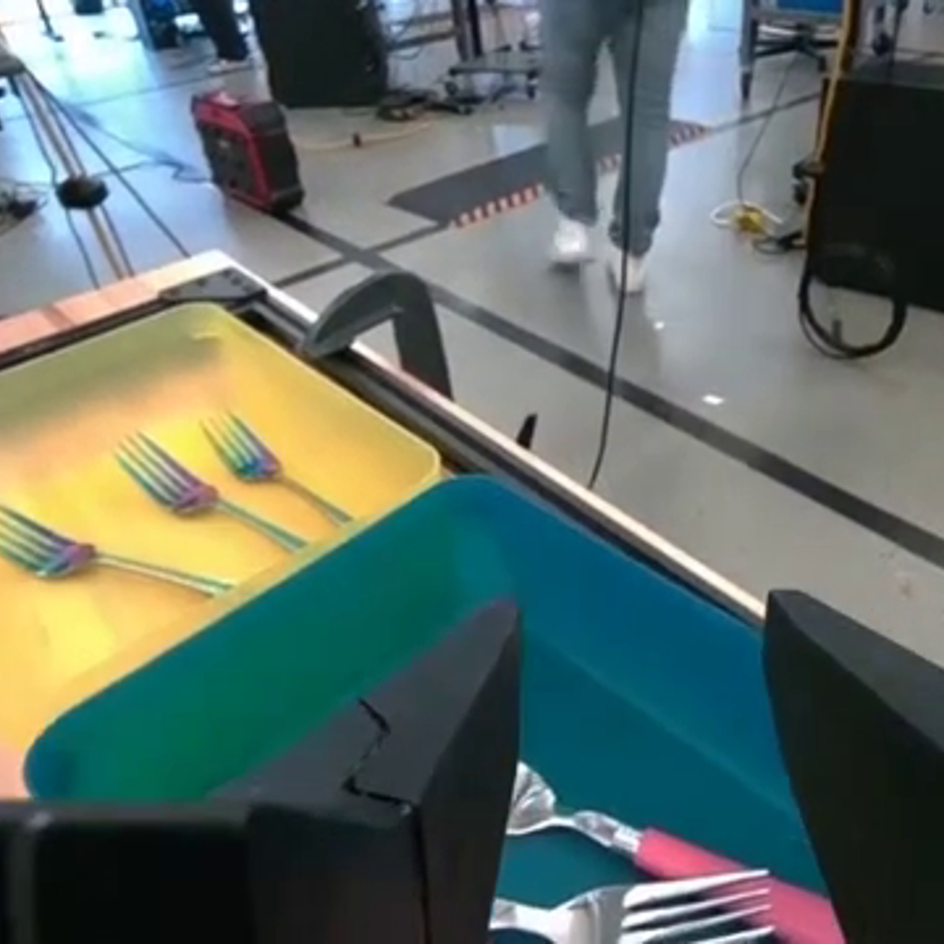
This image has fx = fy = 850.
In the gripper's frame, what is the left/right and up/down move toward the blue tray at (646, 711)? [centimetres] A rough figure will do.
right: 2 cm; down: 14 cm
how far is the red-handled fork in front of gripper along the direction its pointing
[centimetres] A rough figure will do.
11 cm
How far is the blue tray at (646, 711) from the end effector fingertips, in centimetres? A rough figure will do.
23 cm
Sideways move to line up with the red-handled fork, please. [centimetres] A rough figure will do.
right: 2 cm
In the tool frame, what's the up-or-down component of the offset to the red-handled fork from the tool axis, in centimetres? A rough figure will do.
down: 15 cm
